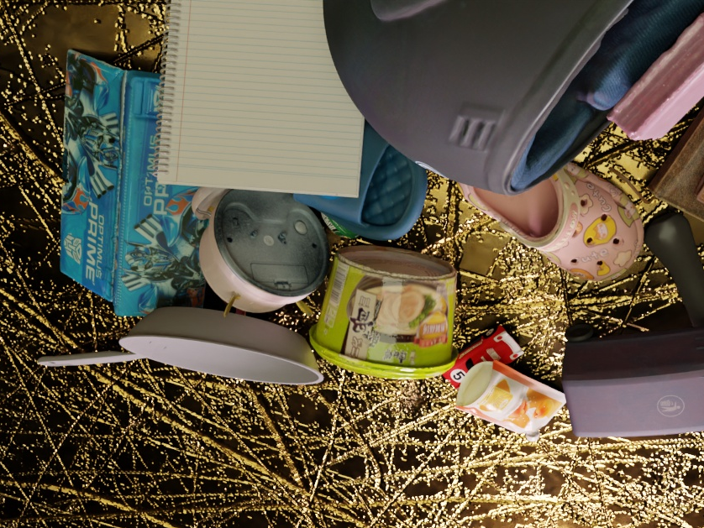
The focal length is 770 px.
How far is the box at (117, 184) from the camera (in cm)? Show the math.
Edges: (132, 70), (132, 316)
Physical size ≈ 24.0 cm
Apparent size = 316 − 70 = 246 px
Depth = focal length × physical size / apparent size = 770 × 24.0 / 246 = 75.1 cm
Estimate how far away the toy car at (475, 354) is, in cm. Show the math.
Edges: (449, 382), (512, 337)
Physical size ≈ 8.3 cm
Apparent size = √((512 − 449)² + (382 − 337)²) = 77 px
Depth = focal length × physical size / apparent size = 770 × 8.3 / 77 = 83.0 cm
